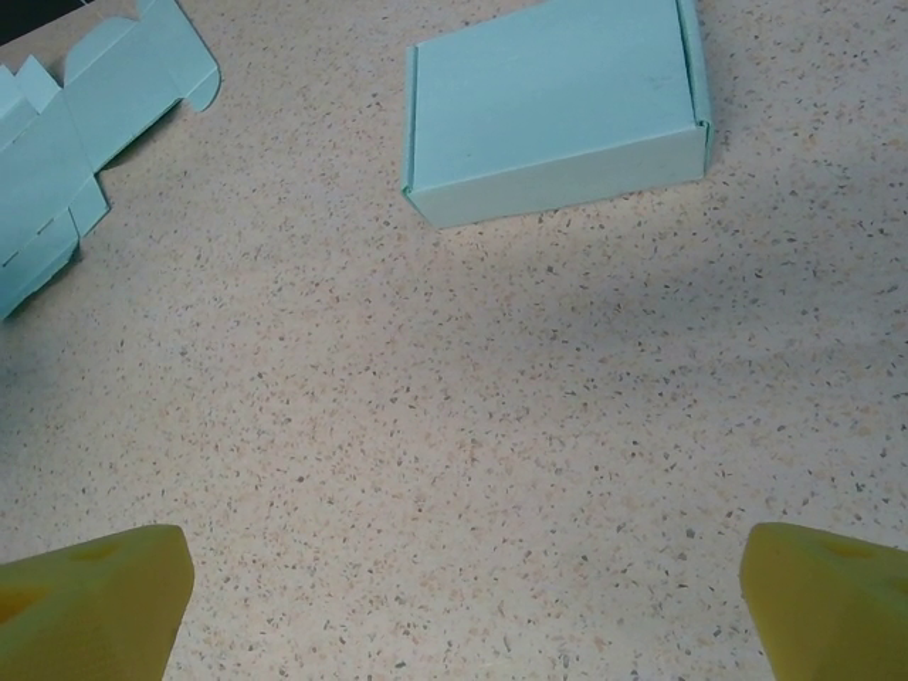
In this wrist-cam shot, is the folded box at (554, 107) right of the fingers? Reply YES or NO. YES
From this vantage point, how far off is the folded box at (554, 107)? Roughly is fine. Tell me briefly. 28 cm or so.
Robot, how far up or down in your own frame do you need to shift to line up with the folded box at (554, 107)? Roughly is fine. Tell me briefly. Around 6 cm up, I think.
